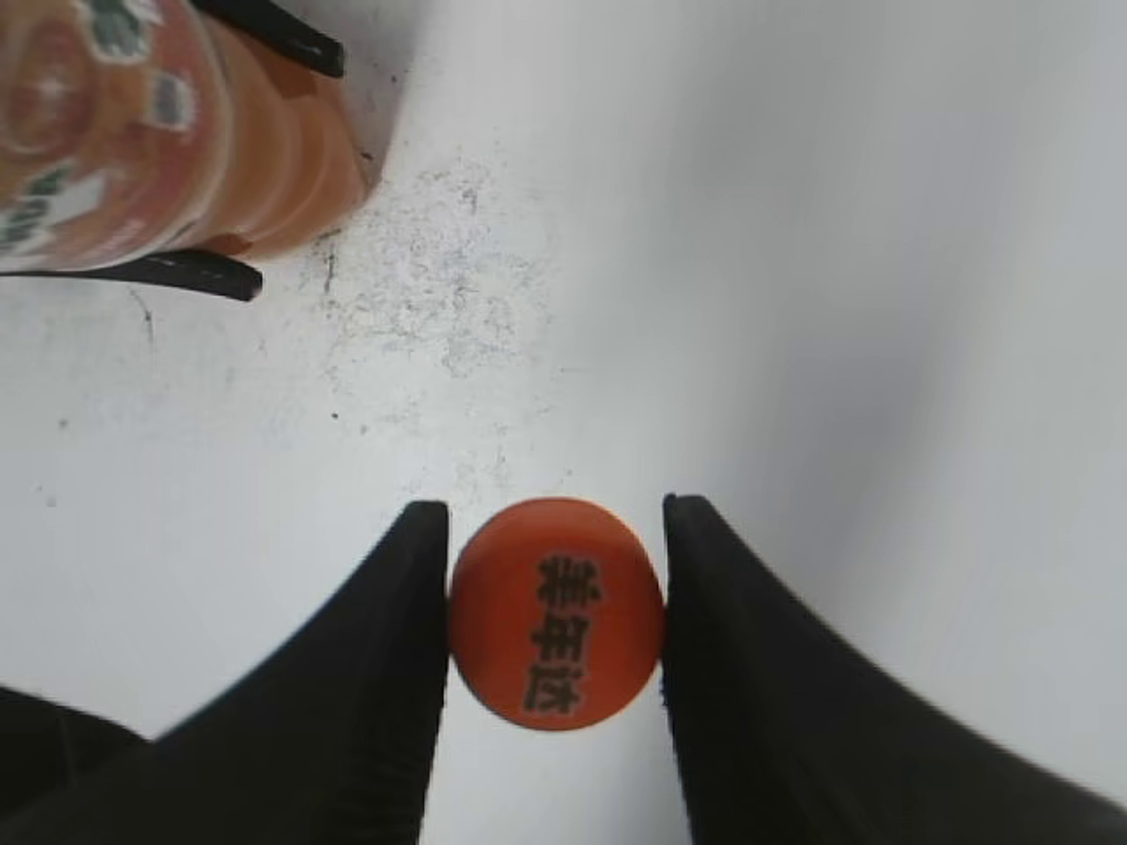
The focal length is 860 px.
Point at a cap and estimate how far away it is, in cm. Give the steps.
Pixel: (555, 611)
Edges: (556, 499), (556, 731)
Apparent span = 731 - 499 = 232 px
Real span ≈ 3.0 cm
Depth = focal length * real span / apparent span = 860 * 3.0 / 232 = 11.1 cm
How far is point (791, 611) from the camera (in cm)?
8.8
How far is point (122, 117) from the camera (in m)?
0.131
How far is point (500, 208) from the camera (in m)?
0.262
